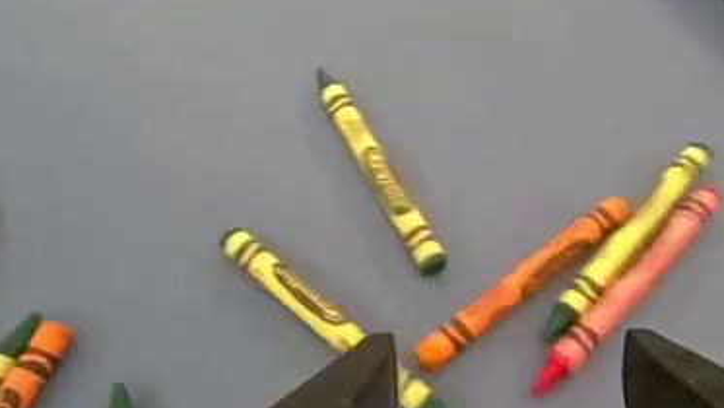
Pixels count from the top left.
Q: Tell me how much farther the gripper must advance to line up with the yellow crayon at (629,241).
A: 9.1 cm.
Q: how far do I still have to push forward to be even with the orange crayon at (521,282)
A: 7.9 cm.
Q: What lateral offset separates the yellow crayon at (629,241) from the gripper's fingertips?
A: 4.5 cm to the right.
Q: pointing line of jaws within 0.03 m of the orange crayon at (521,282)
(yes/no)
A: Yes.
